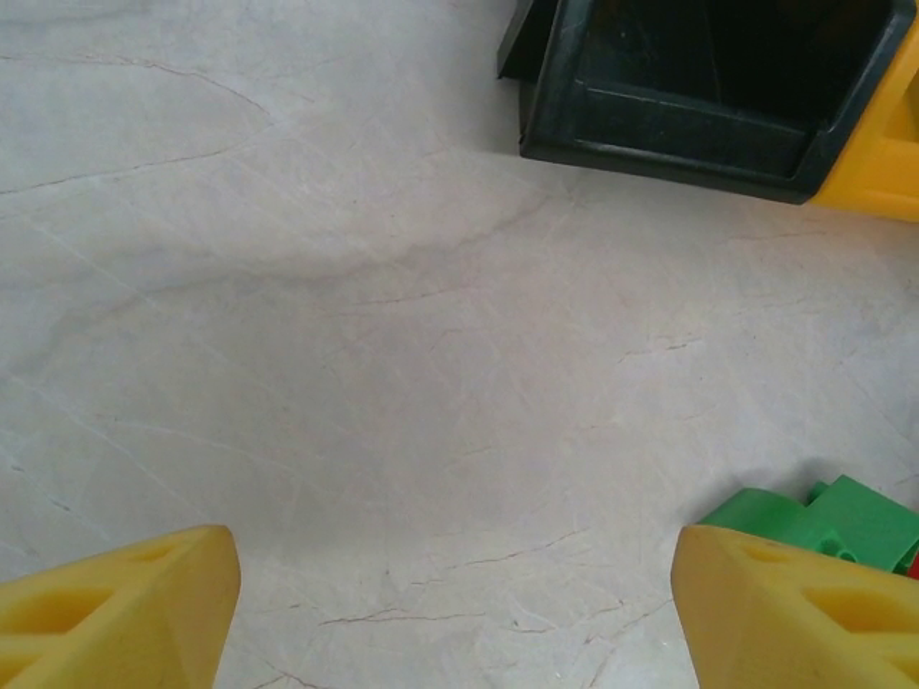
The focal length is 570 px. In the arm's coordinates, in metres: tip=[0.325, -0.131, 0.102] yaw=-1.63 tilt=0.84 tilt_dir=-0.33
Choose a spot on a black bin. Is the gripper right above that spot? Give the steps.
Black bin: pixel (725, 122)
Going straight down, the gripper lands at: (376, 554)
Error right in the picture ≈ 0.111 m
Error up in the picture ≈ 0.143 m
Picture right, in the arm's axes = (cos(yaw), sin(yaw)) = (cos(-1.63), sin(-1.63)) = (-0.059, -0.998)
Picture up, in the arm's axes = (-sin(yaw), cos(yaw)) = (0.998, -0.059)
Move = error right × picture right + error up × picture up = 0.111 × (-0.059, -0.998) + 0.143 × (0.998, -0.059) = (0.136, -0.119) m
Goal = tip + move = (0.325, -0.131) + (0.136, -0.119) = (0.461, -0.250) m
Length of the move = √(0.136² + (-0.119)²) = 0.181 m
Lined up (within 0.02 m)? 0.181 ≥ 0.02, so no
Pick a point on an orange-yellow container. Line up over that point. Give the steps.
Orange-yellow container: pixel (872, 178)
Going straight down, the gripper lands at: (376, 554)
Error right in the picture ≈ 0.179 m
Error up in the picture ≈ 0.134 m
Picture right, in the arm's axes = (cos(yaw), sin(yaw)) = (cos(-1.63), sin(-1.63)) = (-0.059, -0.998)
Picture up, in the arm's axes = (-sin(yaw), cos(yaw)) = (0.998, -0.059)
Move = error right × picture right + error up × picture up = 0.179 × (-0.059, -0.998) + 0.134 × (0.998, -0.059) = (0.123, -0.187) m
Goal = tip + move = (0.325, -0.131) + (0.123, -0.187) = (0.448, -0.318) m
Length of the move = √(0.123² + (-0.187)²) = 0.224 m
Already lined up (within 0.02 m)? 0.224 ≥ 0.02, so no
